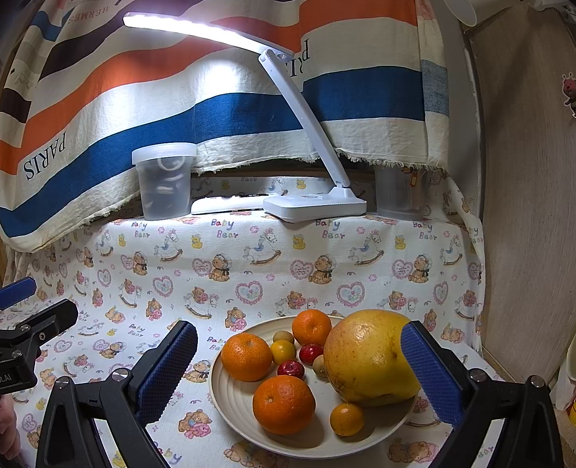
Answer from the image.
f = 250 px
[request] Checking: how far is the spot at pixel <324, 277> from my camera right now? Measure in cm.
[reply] ~30.3 centimetres
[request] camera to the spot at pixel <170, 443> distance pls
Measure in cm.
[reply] ~12.5 centimetres
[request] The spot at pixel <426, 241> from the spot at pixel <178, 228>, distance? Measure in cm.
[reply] ~33.0 centimetres
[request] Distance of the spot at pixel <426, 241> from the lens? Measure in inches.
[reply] ~11.3 inches
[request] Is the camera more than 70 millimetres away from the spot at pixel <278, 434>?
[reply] yes
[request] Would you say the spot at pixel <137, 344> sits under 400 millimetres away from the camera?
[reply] yes
